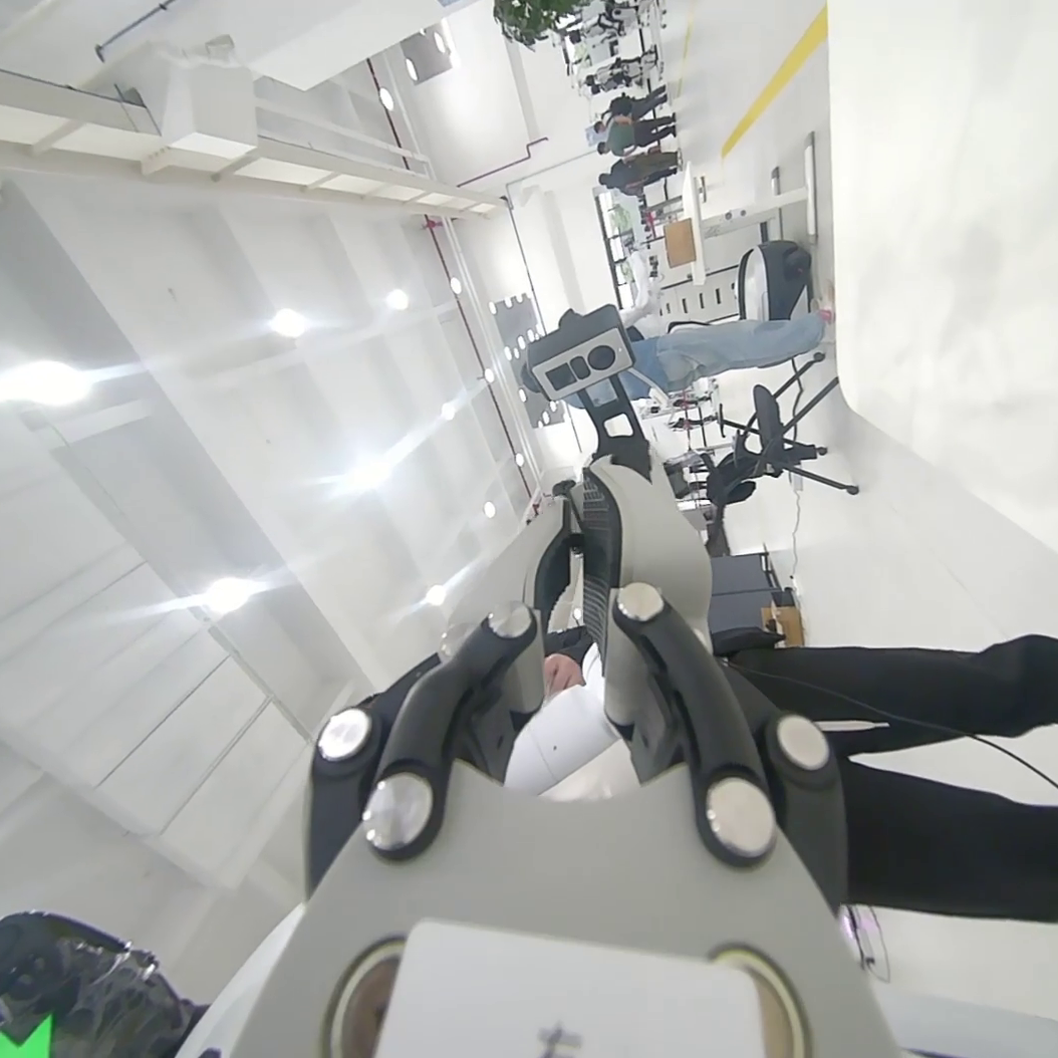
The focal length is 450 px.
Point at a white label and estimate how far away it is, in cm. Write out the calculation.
Location: (475, 992)
Opposite edges: (394, 990), (755, 990)
Apparent span = 755 − 394 = 361 px
Physical span ≈ 3.5 cm
Distance = focal length × physical span ÷ apparent span = 450 × 3.5 ÷ 361 = 4.4 cm
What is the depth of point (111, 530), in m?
3.752
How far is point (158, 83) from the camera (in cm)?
408.7
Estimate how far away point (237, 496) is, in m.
4.512
